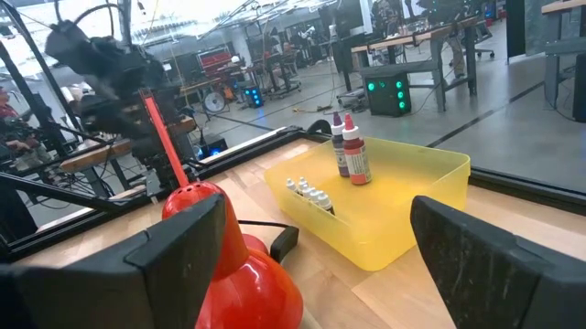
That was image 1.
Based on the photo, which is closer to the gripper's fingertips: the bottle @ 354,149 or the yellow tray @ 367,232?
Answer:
yellow tray
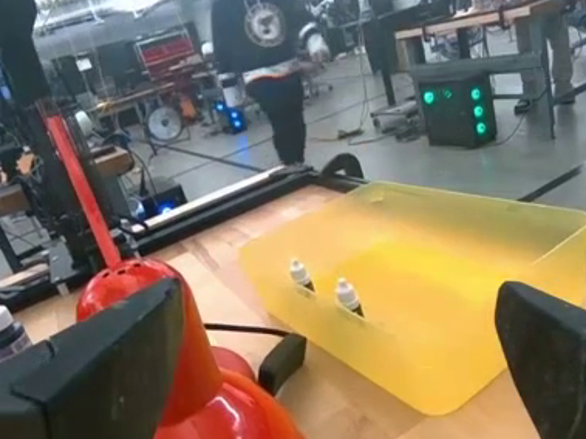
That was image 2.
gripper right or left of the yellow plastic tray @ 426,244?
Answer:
left
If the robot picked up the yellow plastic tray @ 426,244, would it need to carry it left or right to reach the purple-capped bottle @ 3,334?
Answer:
left
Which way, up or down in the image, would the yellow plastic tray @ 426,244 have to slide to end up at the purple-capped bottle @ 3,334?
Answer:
down
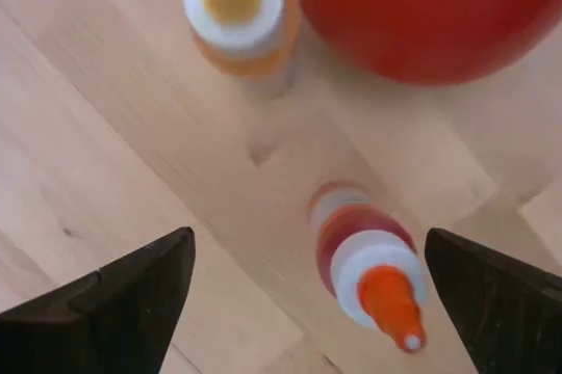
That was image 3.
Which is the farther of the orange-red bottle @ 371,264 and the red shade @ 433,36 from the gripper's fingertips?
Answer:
red shade
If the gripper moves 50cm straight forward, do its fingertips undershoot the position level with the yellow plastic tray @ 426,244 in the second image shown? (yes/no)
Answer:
no
